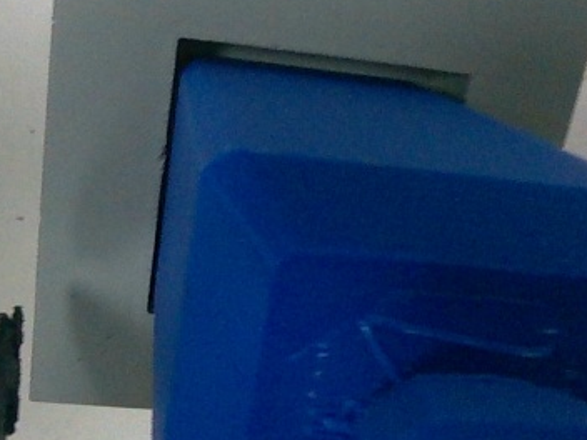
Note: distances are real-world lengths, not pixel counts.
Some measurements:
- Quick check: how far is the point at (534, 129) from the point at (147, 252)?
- 68 mm
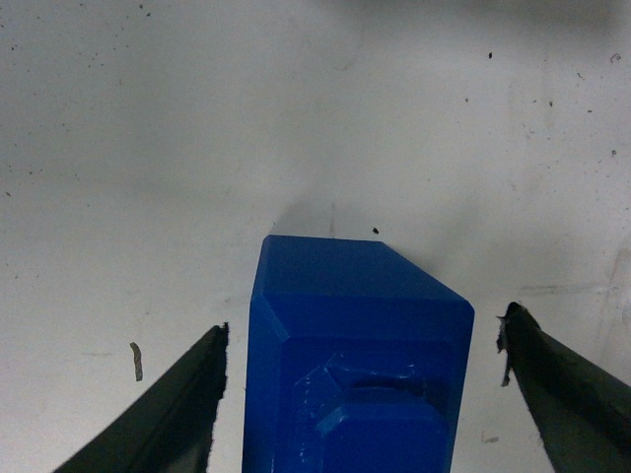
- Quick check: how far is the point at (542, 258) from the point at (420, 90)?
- 82 mm
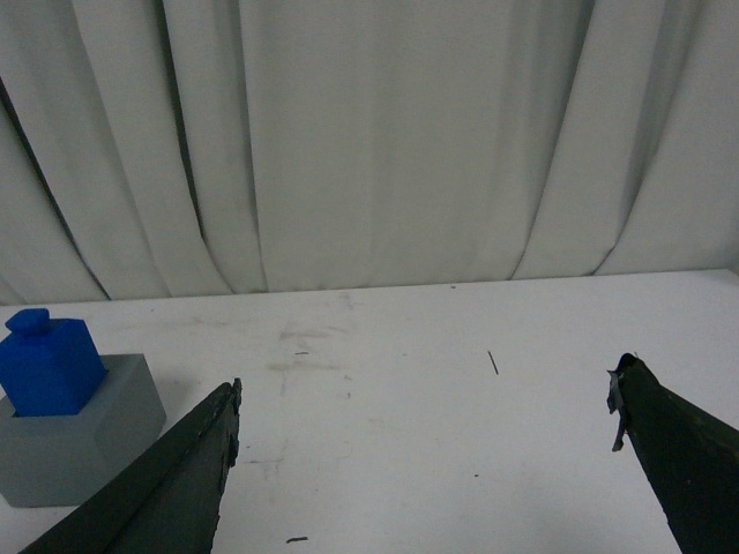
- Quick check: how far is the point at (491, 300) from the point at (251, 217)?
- 321 mm
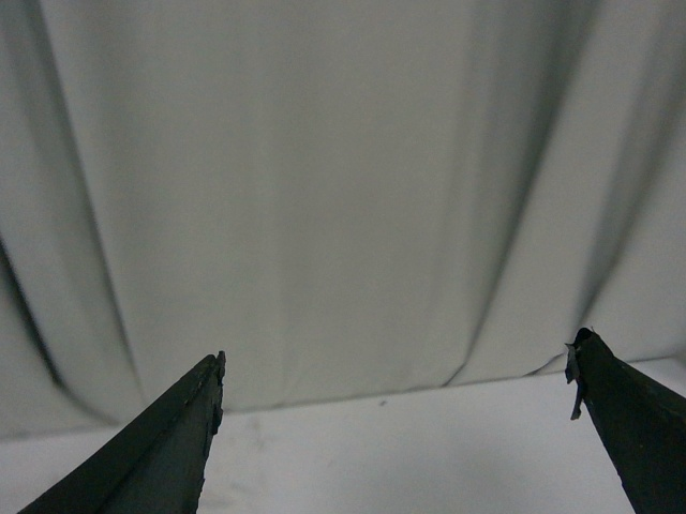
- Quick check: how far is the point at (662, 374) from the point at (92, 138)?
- 676 mm
